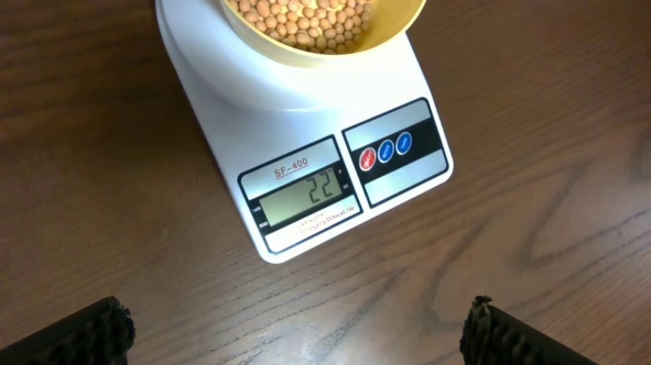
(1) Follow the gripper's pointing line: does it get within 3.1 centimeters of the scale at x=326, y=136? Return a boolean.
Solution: true
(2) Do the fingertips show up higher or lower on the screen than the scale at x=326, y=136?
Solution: lower
